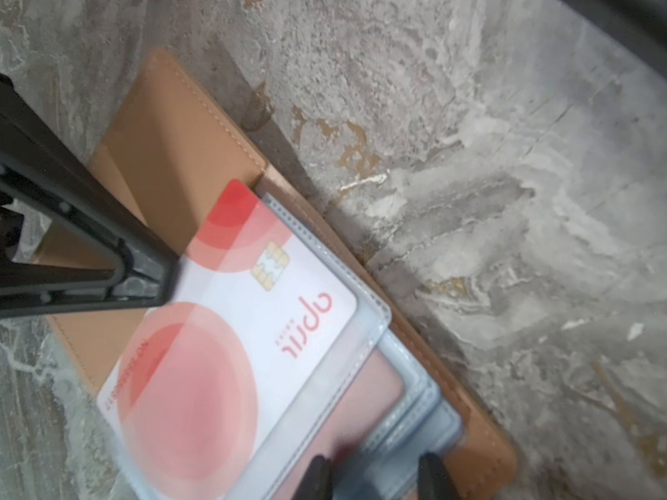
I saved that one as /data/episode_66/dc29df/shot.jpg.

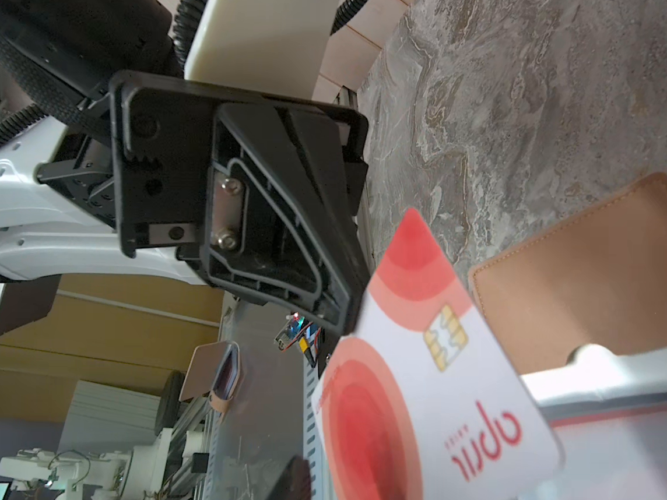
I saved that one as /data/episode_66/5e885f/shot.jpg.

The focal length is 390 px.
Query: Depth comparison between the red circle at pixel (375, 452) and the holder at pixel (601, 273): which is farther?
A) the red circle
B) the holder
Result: B)
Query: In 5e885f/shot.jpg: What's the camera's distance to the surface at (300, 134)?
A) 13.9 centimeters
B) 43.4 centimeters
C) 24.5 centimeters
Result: A)
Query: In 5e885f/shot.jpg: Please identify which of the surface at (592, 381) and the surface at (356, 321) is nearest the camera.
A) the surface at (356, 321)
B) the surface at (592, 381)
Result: A)
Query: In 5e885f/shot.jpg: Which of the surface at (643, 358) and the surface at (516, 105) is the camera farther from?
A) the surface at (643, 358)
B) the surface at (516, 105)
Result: B)
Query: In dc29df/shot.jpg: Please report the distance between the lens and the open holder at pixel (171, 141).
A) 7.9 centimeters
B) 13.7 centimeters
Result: B)
